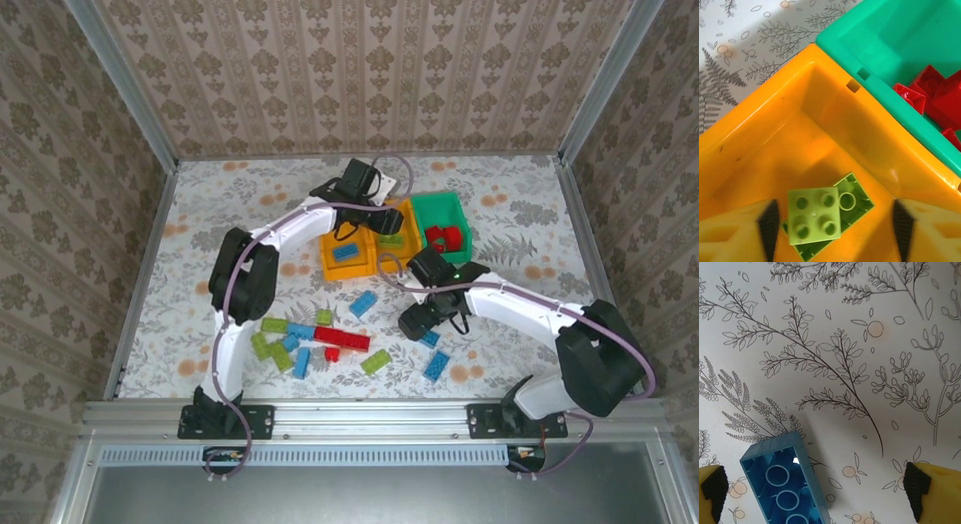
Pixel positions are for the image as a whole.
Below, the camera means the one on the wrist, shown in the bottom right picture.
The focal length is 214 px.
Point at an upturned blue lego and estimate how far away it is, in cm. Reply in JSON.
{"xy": [784, 485], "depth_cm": 12.0}
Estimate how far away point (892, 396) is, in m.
0.13
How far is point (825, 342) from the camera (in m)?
0.12
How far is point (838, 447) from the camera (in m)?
0.13
